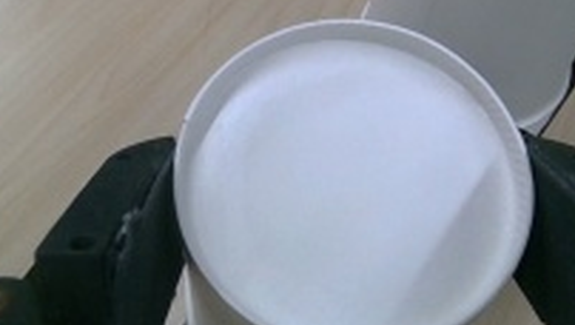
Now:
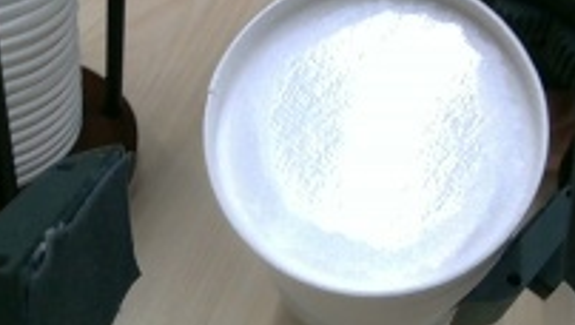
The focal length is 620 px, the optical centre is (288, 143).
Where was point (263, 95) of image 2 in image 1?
moved
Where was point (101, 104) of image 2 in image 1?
hidden
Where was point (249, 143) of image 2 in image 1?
moved
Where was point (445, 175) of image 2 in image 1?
moved
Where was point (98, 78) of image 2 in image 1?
hidden
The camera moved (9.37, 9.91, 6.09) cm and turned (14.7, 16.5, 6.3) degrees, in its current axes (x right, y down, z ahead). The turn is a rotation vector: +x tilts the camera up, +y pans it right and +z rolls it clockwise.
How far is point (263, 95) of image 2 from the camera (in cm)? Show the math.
In image 1: it moved, so can't triangulate
Depth ≈ 10.3 cm
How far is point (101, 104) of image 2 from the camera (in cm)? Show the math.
In image 1: hidden, so can't triangulate
Depth ≈ 24.9 cm
